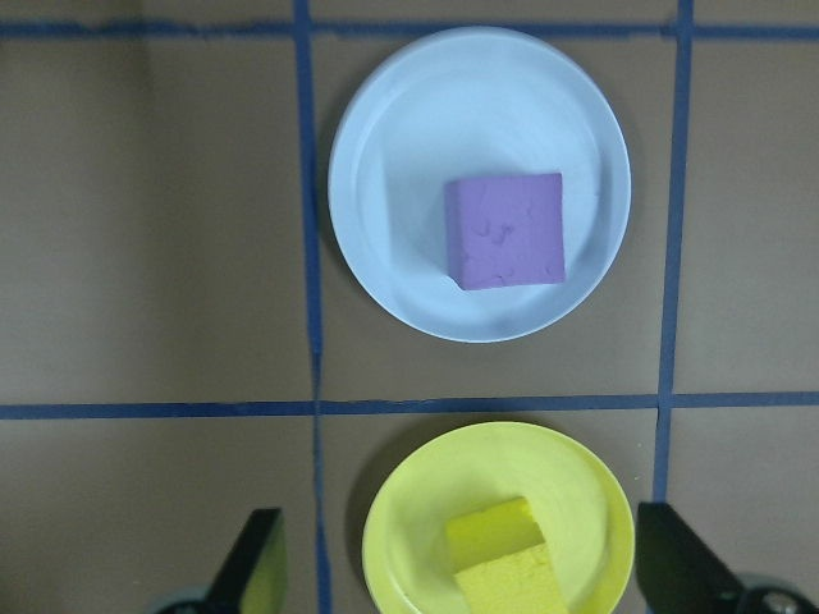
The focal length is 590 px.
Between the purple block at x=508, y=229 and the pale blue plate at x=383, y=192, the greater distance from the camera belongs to the pale blue plate.
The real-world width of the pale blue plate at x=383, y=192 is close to 19.6 centimetres.
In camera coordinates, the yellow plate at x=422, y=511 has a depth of 42.3 centimetres.
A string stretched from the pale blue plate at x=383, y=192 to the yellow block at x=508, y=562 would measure 24.7 centimetres.
